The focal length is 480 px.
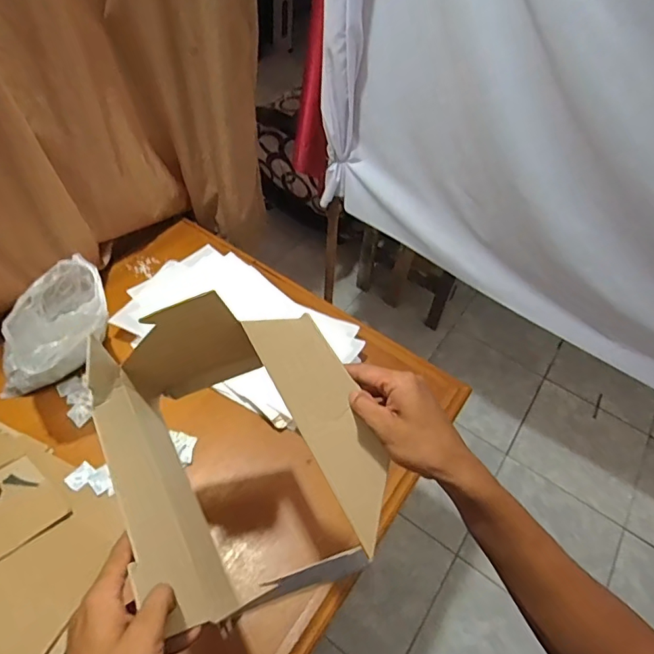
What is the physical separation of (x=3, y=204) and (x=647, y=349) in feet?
4.045

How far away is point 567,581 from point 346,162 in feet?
3.385

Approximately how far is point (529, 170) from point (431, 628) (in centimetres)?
117.8

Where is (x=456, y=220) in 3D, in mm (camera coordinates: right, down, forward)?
(307, -255, 1150)

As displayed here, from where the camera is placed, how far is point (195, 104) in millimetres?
914

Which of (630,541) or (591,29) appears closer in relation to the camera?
(591,29)

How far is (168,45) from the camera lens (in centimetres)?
81.9

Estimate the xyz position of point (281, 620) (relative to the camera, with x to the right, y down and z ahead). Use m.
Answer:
(-0.063, 0.401, 0.671)

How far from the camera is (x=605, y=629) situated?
37.3 centimetres

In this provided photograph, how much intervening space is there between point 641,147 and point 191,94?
795mm

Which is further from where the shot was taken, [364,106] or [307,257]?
[307,257]

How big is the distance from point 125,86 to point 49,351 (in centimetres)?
52.0

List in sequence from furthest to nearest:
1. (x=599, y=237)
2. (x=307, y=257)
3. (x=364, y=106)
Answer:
1. (x=307, y=257)
2. (x=364, y=106)
3. (x=599, y=237)

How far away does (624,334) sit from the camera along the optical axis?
1.044 meters

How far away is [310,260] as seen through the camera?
2.114 metres

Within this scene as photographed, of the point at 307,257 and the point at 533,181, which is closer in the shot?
the point at 533,181

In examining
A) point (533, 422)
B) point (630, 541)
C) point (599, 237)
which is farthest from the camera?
point (533, 422)

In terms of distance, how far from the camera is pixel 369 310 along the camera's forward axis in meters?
2.077

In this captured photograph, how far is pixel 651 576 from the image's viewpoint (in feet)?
4.679

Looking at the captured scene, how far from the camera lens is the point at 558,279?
3.493 feet

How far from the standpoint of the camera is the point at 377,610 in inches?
52.85

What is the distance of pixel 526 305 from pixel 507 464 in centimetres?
67.5

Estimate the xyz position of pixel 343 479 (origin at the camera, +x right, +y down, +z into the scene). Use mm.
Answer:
(15, 139, 448)
